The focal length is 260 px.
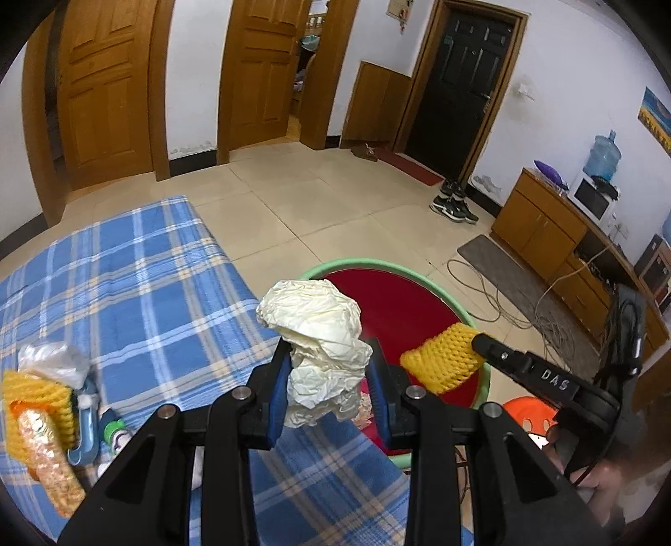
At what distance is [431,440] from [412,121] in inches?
118.16

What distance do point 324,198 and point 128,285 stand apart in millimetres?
1383

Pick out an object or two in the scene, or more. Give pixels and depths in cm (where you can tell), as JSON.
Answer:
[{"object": "crumpled white paper ball", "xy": [318, 327], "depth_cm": 9.6}, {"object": "blue plaid table", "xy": [126, 278], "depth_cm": 21.2}, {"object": "net", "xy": [442, 360]}, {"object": "small bottle", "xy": [117, 435]}, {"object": "snack packet", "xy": [38, 423]}, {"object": "clear plastic bag", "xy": [54, 363]}]

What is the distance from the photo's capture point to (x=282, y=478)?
0.135 metres

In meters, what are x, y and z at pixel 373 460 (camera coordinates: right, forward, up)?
(0.030, 0.154, -0.134)

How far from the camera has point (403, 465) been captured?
164mm

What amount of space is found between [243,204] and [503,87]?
2274 millimetres

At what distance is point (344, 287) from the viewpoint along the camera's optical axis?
333 mm

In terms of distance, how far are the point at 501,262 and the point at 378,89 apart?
1835mm

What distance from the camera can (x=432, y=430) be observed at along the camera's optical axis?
0.057m

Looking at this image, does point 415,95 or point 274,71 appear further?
point 415,95

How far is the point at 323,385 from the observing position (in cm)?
9.2

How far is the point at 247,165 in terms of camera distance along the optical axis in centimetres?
164.0

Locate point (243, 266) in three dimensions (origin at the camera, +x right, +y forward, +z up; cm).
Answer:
(-36.4, 101.7, 4.5)

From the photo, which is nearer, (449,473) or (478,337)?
(449,473)

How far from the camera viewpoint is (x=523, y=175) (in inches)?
48.39

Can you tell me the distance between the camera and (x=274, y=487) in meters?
0.129

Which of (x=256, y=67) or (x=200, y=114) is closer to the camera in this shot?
(x=200, y=114)
